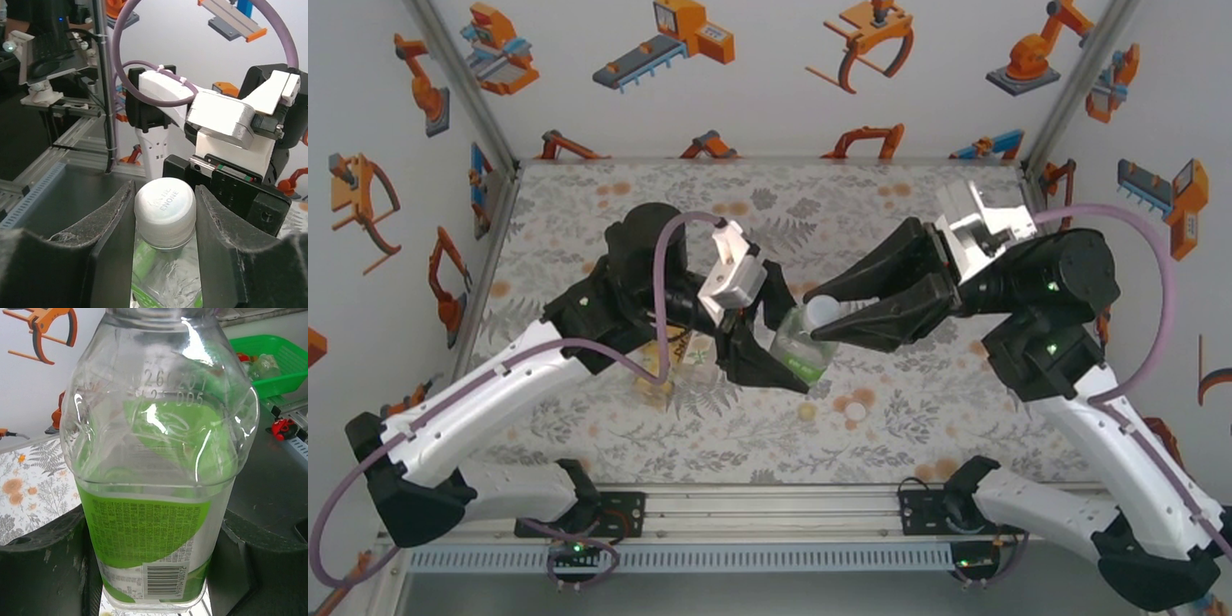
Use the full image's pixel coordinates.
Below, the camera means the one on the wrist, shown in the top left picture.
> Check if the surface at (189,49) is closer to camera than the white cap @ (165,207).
No
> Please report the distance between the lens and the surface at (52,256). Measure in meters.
0.046 m
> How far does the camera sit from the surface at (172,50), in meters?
0.746 m
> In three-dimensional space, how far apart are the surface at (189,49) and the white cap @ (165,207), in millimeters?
689 mm
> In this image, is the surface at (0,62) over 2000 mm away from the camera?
Yes
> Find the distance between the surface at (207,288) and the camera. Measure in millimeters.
94 mm
